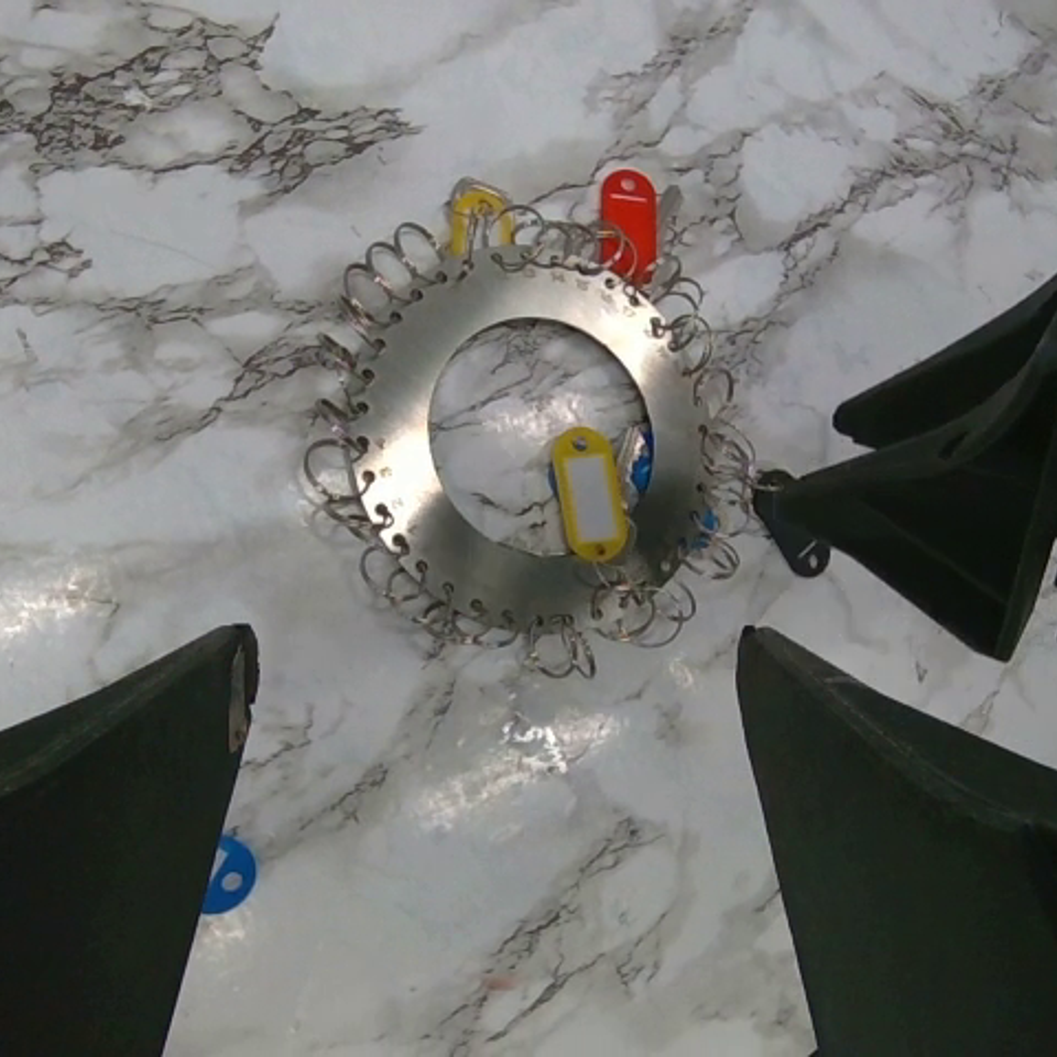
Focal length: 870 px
Q1. Is the yellow tag at (x=584, y=472) too wide to fit between the fingers when they open to 5 centimetres?
A1. No

Q2. Relative to where the red tag at (x=628, y=197) is in the frame, is the yellow tag at (x=584, y=472) up or down?
A2. Down

